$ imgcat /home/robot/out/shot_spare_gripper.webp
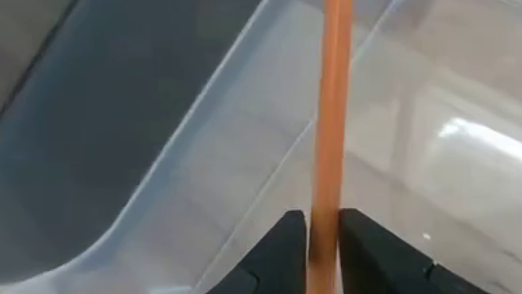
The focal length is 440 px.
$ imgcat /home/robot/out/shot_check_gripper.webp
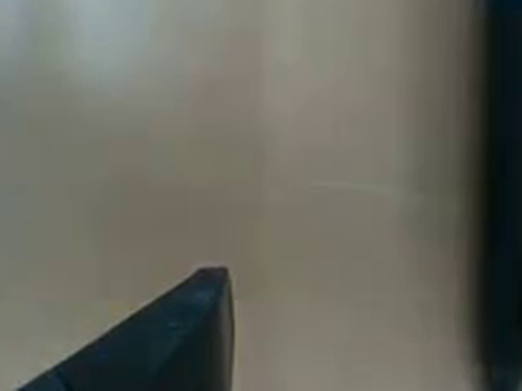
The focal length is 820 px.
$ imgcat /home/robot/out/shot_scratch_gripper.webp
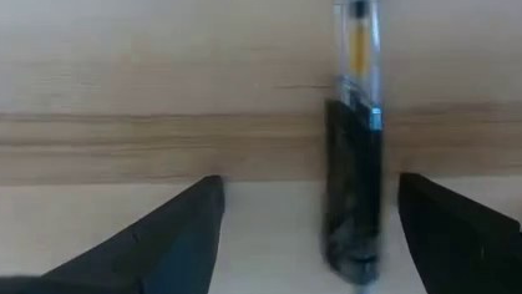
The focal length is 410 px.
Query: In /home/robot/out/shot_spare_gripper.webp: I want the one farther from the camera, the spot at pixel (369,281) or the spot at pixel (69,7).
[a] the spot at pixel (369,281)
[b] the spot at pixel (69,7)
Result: b
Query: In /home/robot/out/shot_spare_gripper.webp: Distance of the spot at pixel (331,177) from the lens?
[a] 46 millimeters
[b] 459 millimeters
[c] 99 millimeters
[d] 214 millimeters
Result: c
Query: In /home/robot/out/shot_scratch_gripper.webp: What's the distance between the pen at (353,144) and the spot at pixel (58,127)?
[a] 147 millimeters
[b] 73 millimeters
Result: b
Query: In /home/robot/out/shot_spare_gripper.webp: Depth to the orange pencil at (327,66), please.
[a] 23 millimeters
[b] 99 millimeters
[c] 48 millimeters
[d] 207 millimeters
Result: b
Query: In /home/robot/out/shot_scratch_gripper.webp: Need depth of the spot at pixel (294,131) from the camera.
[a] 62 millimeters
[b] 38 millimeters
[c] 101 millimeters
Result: c
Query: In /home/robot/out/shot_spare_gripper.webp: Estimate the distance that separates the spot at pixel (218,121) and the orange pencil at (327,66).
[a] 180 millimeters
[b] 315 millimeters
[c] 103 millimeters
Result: c
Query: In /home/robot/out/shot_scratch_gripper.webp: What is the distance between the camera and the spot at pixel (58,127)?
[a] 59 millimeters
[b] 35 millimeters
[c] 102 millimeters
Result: c
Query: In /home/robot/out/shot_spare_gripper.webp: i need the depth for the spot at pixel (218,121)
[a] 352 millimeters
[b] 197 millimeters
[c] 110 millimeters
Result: b
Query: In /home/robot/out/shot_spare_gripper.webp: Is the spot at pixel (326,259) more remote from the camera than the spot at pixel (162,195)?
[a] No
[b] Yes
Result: a
